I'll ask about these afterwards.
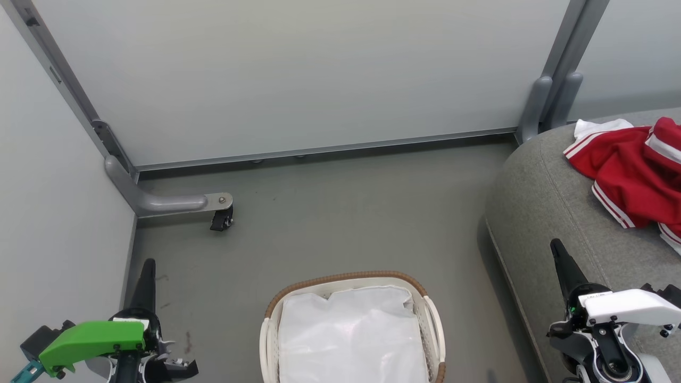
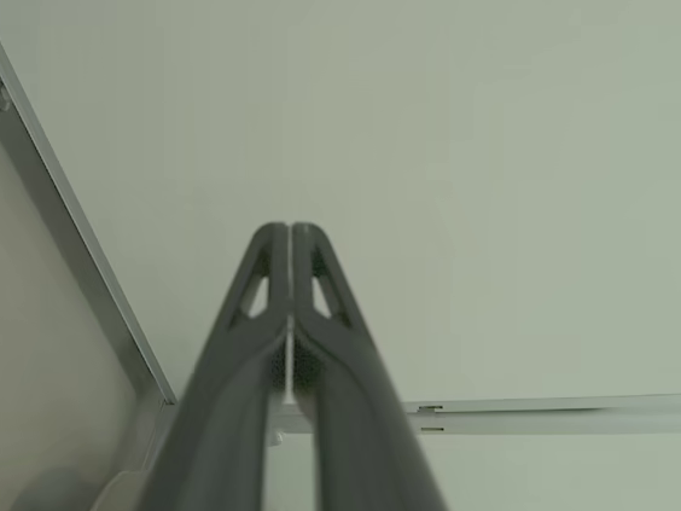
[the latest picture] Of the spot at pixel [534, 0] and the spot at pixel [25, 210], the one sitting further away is the spot at pixel [25, 210].
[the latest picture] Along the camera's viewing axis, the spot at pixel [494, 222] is 27.0 inches out.
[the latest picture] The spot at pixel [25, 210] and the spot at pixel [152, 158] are 8.1 inches apart.
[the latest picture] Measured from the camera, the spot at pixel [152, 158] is 25.9 inches away.
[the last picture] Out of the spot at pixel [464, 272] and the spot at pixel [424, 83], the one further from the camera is the spot at pixel [464, 272].
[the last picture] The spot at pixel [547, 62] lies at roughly 22.1 inches from the camera.
